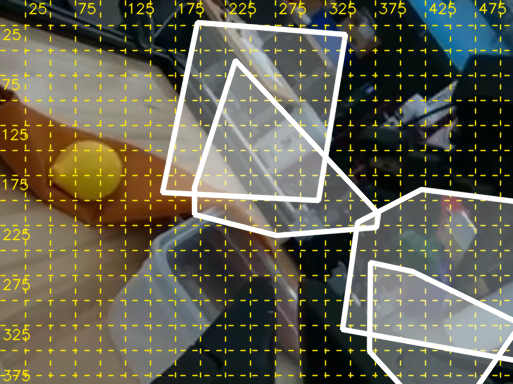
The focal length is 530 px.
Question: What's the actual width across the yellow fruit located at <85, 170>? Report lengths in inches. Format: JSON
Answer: {"result_in": 1.8}

